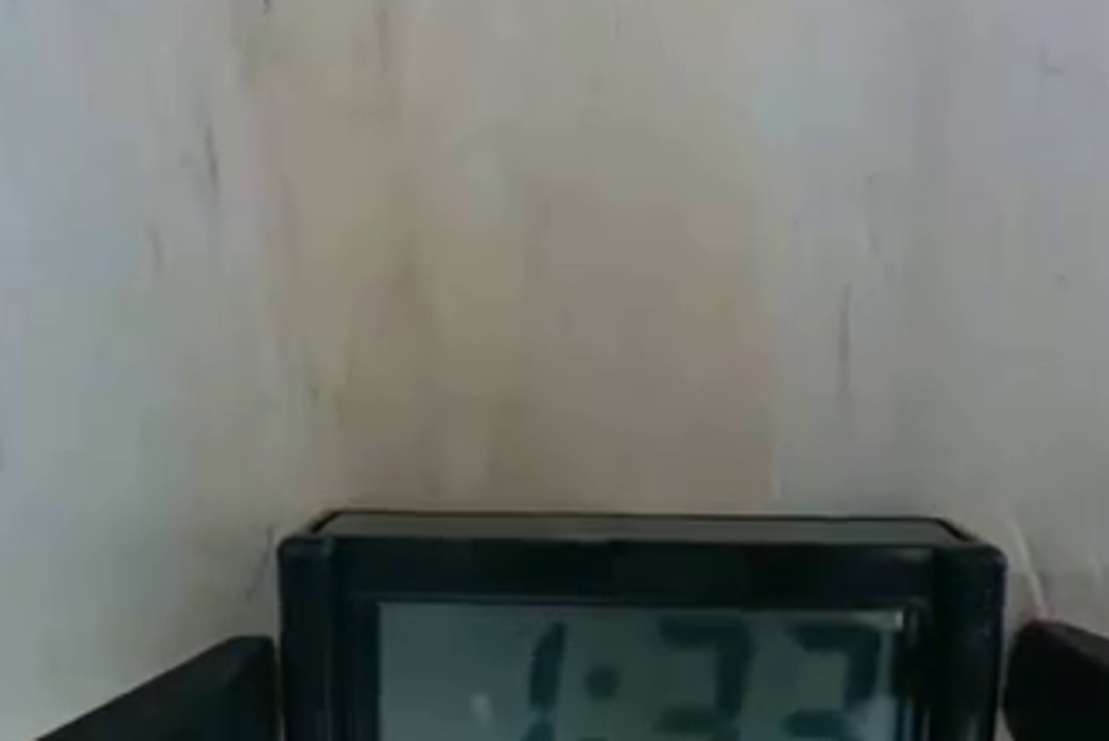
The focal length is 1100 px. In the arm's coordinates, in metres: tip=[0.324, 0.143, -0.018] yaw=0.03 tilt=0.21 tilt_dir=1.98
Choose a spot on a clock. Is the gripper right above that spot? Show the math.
Clock: at (637, 715)
Spot straight below the gripper: (678, 687)
Offset right in the picture ≈ -0.003 m
Offset up in the picture ≈ 0.001 m
Picture right, in the arm's axes = (cos(yaw), sin(yaw)) = (cos(0.03), sin(0.03)) = (1.000, 0.030)
Picture up, in the arm's axes = (-sin(yaw), cos(yaw)) = (-0.030, 1.000)
Move = offset right · picture right + offset up · picture up = -0.003 · (1.000, 0.030) + 0.001 · (-0.030, 1.000) = (-0.003, 0.001) m
New position = tip + move = (0.324, 0.143) + (-0.003, 0.001) = (0.321, 0.144) m
Distance to move = √((-0.003)² + 0.001²) = 0.003 m
Lined up (within 0.02 m)? 0.003 < 0.02, so yes
